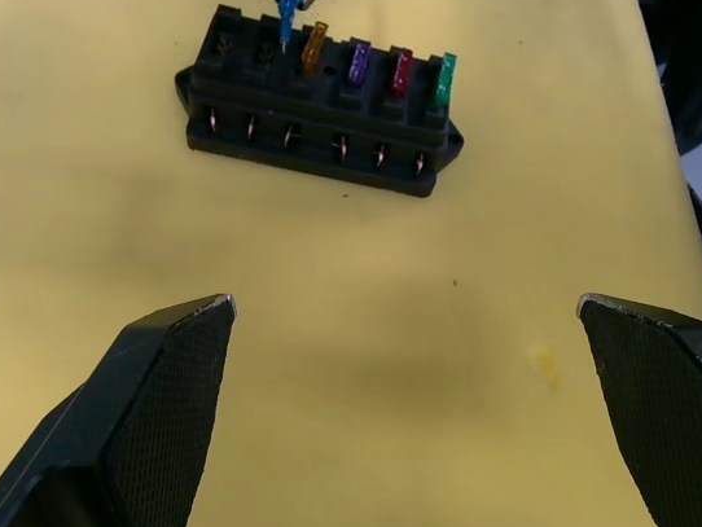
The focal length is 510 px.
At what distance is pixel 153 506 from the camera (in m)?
0.07

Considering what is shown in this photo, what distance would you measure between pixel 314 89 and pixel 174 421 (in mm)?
145

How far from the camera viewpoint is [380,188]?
8.19 inches

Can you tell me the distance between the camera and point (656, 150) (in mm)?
247

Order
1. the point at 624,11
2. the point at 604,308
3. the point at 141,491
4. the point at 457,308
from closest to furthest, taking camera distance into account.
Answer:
the point at 141,491, the point at 604,308, the point at 457,308, the point at 624,11

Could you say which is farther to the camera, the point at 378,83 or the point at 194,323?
the point at 378,83

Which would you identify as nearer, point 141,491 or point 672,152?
point 141,491

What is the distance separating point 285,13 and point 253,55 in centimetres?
2.6

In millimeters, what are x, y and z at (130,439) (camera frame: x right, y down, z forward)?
(-27, 21, 61)

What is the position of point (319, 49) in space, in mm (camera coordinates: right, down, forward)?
(-12, -80, 190)

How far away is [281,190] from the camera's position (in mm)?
208

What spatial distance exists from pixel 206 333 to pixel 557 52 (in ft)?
0.88

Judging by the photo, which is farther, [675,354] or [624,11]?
[624,11]

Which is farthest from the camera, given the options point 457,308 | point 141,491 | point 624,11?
point 624,11

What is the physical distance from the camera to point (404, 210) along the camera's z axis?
20.9 cm

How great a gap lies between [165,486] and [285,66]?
16.2 cm

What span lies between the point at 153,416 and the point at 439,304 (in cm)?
13.2

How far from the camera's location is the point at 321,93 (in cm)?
18.9

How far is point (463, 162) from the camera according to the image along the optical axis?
224mm

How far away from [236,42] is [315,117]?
43mm

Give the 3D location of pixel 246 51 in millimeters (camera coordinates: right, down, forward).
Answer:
(-39, -80, 193)

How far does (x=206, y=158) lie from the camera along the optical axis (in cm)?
21.2

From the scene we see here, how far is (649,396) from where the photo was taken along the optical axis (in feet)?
0.26
